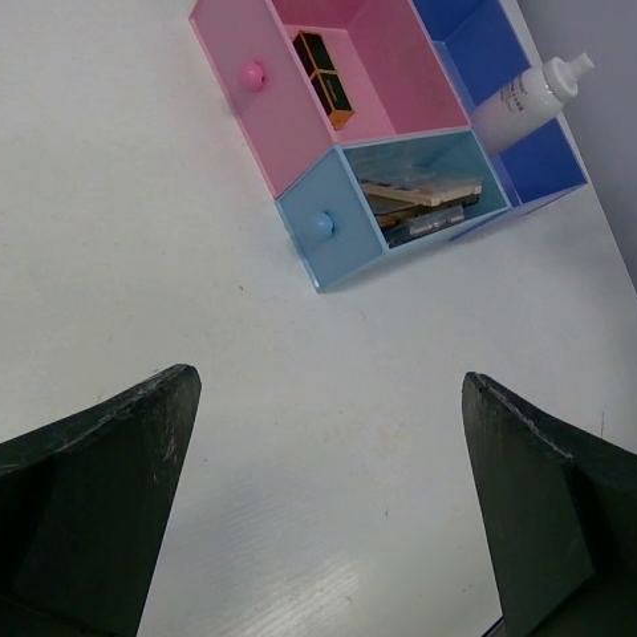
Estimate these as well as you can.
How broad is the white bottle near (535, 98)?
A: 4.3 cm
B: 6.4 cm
A
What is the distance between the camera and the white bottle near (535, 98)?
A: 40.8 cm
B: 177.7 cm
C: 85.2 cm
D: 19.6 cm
A
